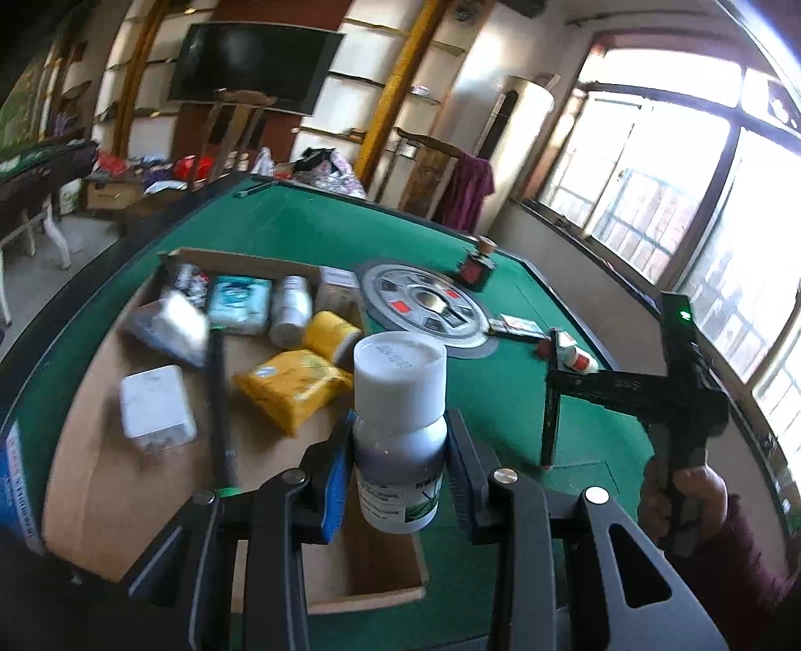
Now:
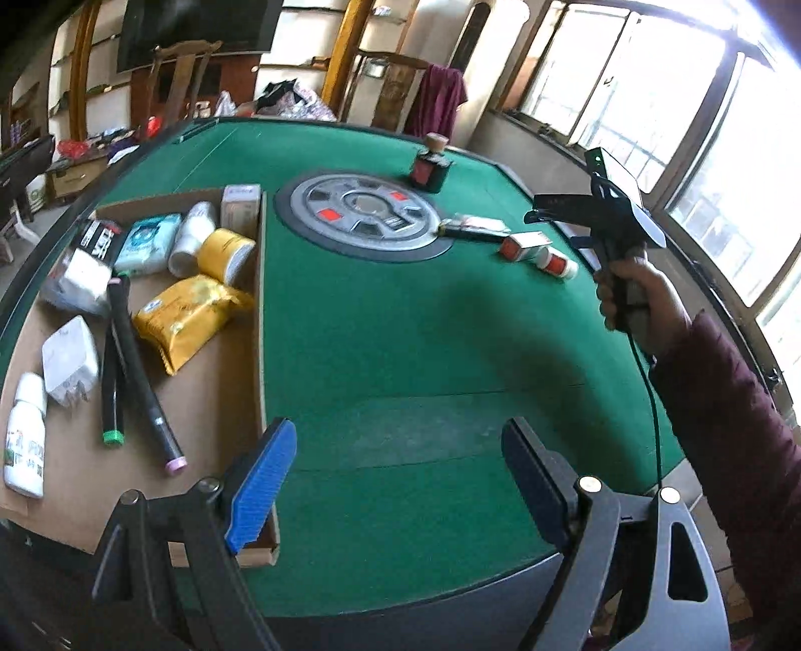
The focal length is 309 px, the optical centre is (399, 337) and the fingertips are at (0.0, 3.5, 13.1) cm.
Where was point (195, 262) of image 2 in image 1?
[301, 336]
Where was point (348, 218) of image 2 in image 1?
[417, 312]
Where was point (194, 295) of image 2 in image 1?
[309, 370]
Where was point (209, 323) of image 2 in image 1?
[321, 398]
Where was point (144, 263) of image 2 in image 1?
[241, 323]
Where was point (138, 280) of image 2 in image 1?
[233, 338]
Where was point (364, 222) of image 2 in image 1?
[430, 317]
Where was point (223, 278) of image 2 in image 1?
[330, 358]
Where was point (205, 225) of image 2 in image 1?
[304, 300]
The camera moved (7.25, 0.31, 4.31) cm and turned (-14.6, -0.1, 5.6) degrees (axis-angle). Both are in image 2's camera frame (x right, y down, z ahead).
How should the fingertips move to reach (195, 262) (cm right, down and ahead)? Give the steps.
In image 1: (301, 336)
Lens distortion: too large to triangulate
Depth ≈ 19.3 cm
Right of the camera ≈ -15.6 cm
Down from the camera ≈ -5.7 cm
Offset = (right, down, depth) - fingertips = (-15.6, -5.7, 19.3) - (0.0, 3.5, 13.1) = (-15.6, -9.2, 6.2) cm
Would closing now pinch that exact spot? no
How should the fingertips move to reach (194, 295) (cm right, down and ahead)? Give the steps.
In image 1: (309, 370)
Lens distortion: too large to triangulate
Depth ≈ 16.9 cm
Right of the camera ≈ -13.5 cm
Down from the camera ≈ -2.7 cm
Offset = (right, down, depth) - fingertips = (-13.5, -2.7, 16.9) - (0.0, 3.5, 13.1) = (-13.5, -6.2, 3.8) cm
Would closing now pinch that exact spot? no
